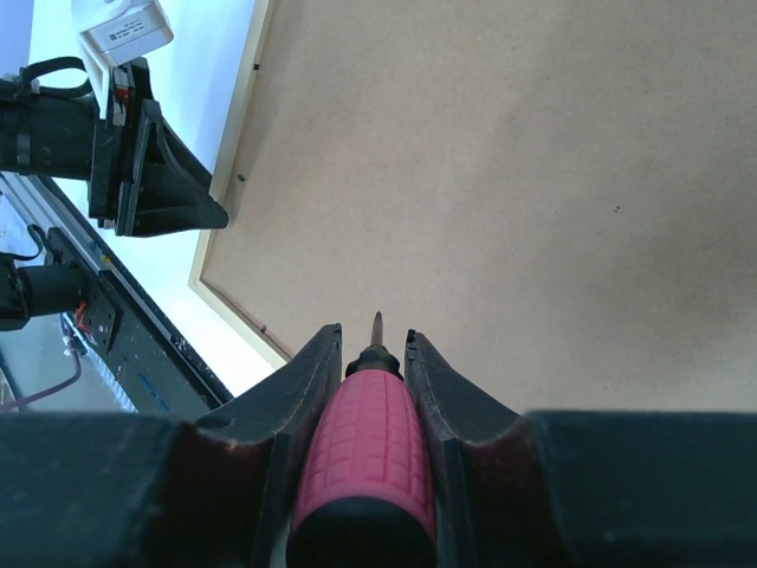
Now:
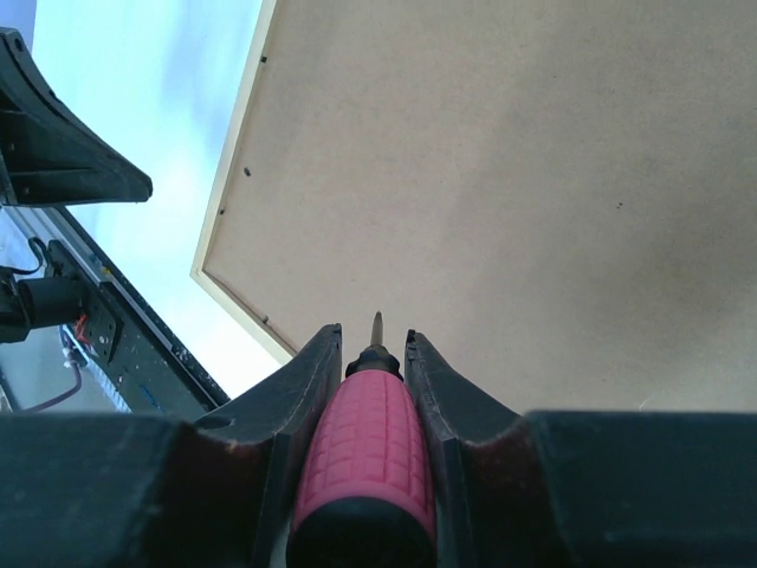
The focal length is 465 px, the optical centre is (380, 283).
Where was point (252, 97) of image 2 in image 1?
[245, 105]
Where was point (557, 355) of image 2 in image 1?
[557, 363]
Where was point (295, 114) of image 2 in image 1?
[288, 121]
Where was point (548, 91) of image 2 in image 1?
[542, 94]
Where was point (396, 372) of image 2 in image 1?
on the gripper
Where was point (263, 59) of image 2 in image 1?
[255, 67]
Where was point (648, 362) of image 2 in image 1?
[650, 369]
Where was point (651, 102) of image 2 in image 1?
[647, 103]
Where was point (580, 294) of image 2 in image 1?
[579, 300]
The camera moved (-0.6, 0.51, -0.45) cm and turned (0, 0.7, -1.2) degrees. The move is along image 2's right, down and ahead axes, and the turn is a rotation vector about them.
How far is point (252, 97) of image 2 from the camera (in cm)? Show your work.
In image 1: (245, 105)
Lens distortion: small
Corrected for the turn = (245, 105) rotated by (0, -0.7, 1.2) degrees = (243, 102)
Disparity in x = 243 - 252 = -9 px, too small to triangulate
Estimated depth ≈ 37.6 cm
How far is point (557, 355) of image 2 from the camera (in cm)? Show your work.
In image 1: (557, 363)
Lens distortion: small
Corrected for the turn = (557, 363) rotated by (0, -0.7, 1.2) degrees = (549, 366)
Disparity in y = 366 - 355 = 11 px
Pixels from centre = 366 - 283 = 83 px
Depth = (focal length × move down - pixels from centre × move ahead) / disparity = (465 × 0.51 - 83 × (-0.45)) / 11 = (237.15 - (-37.35)) / 11 = 274.5 / 11 = 25.0 cm
